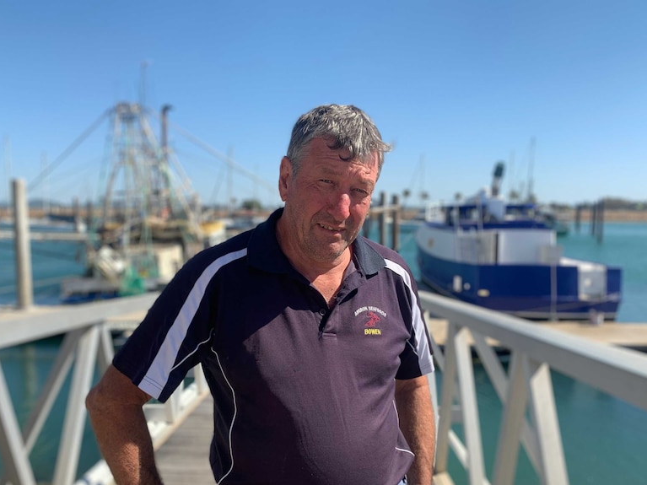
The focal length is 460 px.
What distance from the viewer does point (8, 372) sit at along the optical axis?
12726mm

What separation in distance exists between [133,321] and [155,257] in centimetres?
1686

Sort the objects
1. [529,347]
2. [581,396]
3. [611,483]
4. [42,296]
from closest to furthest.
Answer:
[529,347], [611,483], [581,396], [42,296]

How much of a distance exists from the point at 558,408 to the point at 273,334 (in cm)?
1046

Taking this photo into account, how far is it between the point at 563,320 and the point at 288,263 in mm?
14629

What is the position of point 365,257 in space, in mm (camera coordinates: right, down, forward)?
(137, 49, 1488)

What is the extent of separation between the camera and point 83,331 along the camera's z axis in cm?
250

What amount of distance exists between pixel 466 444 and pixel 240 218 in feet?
250

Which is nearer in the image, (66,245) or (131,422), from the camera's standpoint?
(131,422)

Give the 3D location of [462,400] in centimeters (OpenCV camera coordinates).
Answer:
(80, 91, 265)

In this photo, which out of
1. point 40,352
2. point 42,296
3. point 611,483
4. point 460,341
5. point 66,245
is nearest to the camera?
point 460,341

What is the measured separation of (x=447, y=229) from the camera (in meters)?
18.6

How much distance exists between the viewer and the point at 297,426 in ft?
4.06

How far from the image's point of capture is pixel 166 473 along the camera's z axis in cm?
279

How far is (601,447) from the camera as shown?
8.05 metres

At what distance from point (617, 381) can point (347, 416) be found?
76 cm

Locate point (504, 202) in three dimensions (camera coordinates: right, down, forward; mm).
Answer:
(7089, -1585, 17942)

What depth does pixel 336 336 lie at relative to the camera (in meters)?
1.31

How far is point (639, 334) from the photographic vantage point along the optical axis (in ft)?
38.0

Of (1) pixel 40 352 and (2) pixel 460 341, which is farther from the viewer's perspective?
(1) pixel 40 352

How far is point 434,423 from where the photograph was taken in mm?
1717

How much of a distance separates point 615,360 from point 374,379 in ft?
2.27

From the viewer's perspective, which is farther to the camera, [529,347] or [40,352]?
[40,352]
